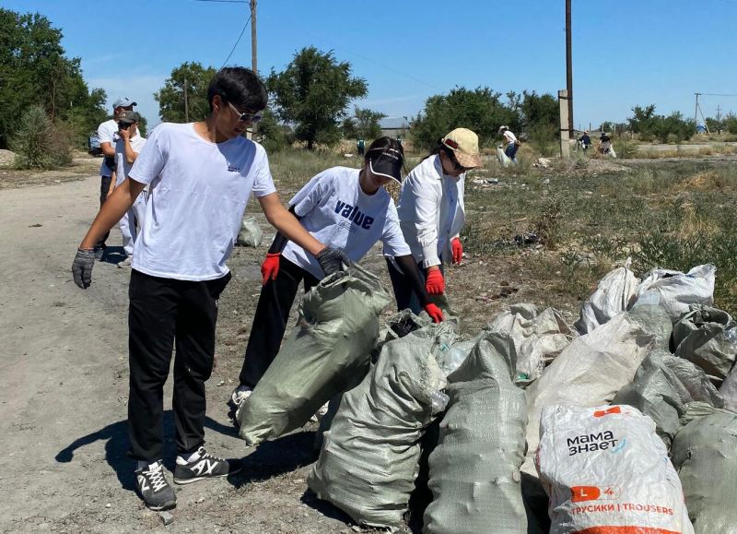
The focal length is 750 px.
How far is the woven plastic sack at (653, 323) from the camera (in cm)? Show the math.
Opposite edges: (641, 293), (666, 350)
Actual size ~ 30.8 cm
Apparent size = sqrt((666 - 641)**2 + (350 - 293)**2) = 62 px
Distance from the camera = focal length * actual size / apparent size = 750 * 30.8 / 62 = 372.6 cm
